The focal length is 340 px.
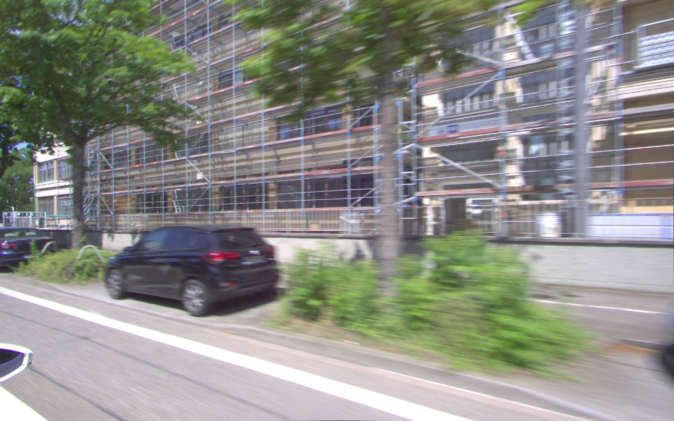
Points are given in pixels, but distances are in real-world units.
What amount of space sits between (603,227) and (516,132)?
159 inches

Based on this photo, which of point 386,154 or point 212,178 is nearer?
point 386,154

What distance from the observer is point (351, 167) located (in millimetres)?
20016

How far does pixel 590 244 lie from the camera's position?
6665 millimetres

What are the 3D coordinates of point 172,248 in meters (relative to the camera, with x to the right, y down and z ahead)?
(-2.97, 0.55, 6.20)

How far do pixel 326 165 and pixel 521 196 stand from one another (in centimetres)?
1132

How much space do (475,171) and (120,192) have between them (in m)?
30.4

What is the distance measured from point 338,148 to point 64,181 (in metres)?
37.9

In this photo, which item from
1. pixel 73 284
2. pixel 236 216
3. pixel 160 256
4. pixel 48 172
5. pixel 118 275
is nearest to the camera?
pixel 160 256

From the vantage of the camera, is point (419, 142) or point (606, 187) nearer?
point (606, 187)

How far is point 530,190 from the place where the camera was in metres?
11.2

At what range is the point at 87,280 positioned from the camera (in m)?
8.64

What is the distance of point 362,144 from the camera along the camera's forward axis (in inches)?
771

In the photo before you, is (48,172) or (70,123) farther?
(48,172)

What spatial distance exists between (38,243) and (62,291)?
5.29 m

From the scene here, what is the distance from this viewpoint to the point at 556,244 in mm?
6991

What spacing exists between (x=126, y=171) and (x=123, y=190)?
2.51m

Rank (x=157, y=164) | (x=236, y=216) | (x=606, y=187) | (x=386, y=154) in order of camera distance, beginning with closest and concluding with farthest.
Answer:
1. (x=386, y=154)
2. (x=606, y=187)
3. (x=236, y=216)
4. (x=157, y=164)

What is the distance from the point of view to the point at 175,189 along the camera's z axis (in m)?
28.0

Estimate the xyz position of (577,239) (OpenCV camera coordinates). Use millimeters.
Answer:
(5204, 471, 7451)

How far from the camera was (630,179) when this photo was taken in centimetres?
1101

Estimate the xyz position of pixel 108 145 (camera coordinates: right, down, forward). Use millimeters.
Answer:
(-23338, -6971, 35088)

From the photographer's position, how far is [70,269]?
28.7 ft
